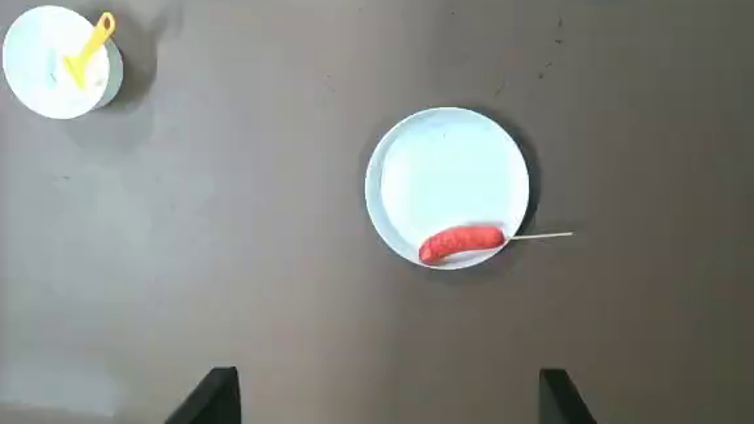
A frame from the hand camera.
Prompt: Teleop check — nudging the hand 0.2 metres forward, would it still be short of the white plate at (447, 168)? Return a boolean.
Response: True

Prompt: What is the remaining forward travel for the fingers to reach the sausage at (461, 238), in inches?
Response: Around 16.1 inches to go.

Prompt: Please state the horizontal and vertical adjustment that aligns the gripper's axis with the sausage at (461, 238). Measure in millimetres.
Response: Move 52 millimetres to the right and 41 millimetres down.

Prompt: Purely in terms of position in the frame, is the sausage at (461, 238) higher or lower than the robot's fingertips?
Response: The sausage at (461, 238) is higher in the frame.

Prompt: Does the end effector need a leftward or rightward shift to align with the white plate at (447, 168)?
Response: Right, as far as I can tell.

